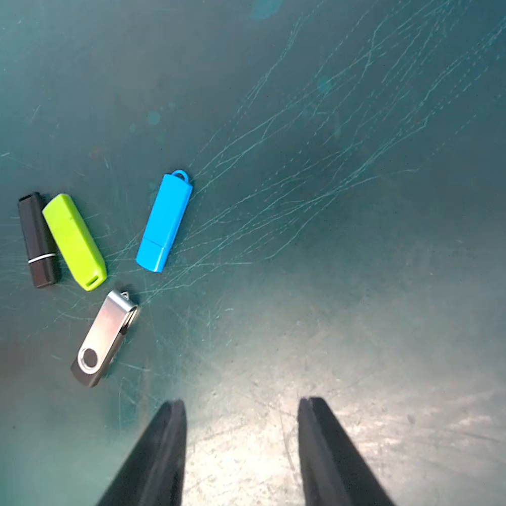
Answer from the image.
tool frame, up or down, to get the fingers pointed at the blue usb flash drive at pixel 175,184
up
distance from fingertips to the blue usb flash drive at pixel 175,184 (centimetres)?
12.9 cm
